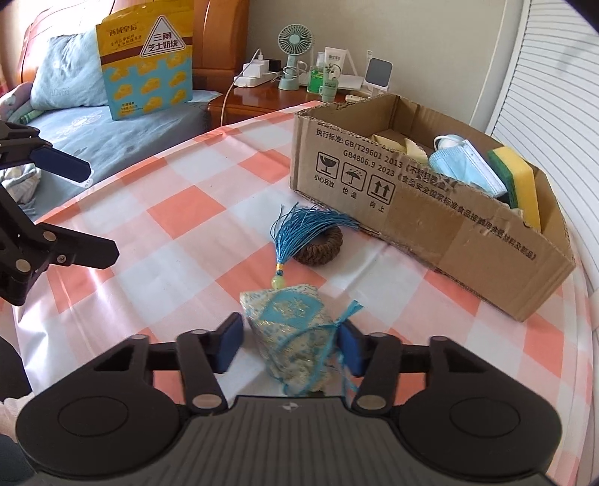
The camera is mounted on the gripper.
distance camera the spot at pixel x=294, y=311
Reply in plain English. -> About 135 mm from the camera.
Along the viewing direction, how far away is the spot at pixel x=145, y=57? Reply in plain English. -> Close to 487 mm.
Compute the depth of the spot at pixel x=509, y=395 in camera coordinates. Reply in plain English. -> Looks like 48 mm.
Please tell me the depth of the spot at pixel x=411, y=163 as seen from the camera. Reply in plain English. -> About 172 mm.
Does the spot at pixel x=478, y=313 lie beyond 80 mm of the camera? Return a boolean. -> True
